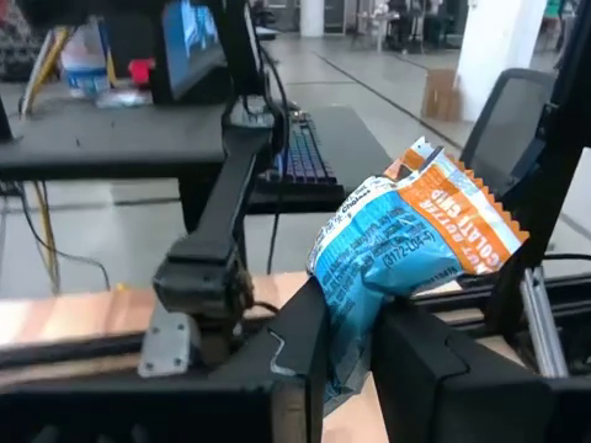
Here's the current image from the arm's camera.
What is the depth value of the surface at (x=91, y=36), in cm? Somewhere near 91.3 cm.
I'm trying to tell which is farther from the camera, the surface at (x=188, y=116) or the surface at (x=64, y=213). That's the surface at (x=64, y=213).
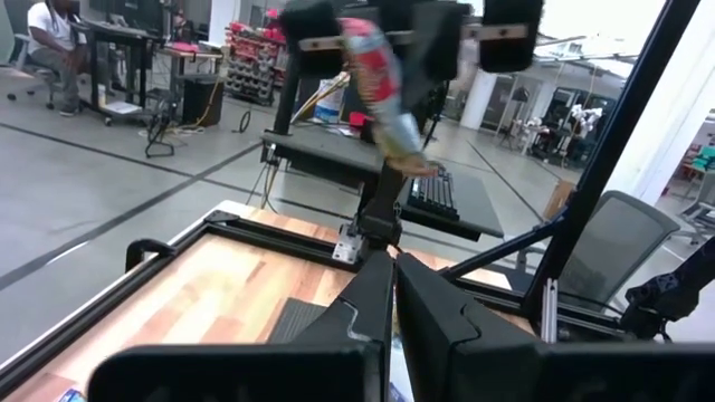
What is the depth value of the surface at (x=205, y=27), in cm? Somewhere near 419.0 cm.
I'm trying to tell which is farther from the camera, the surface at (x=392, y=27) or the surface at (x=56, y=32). That's the surface at (x=56, y=32).
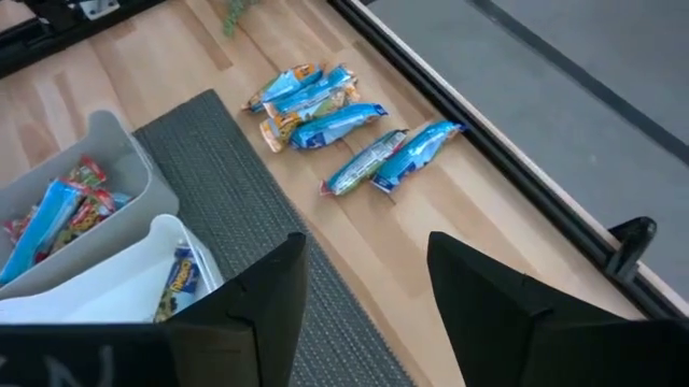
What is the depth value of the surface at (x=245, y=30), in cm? Somewhere near 54.8 cm.
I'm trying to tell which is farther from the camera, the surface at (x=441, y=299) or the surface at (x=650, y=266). That's the surface at (x=650, y=266).
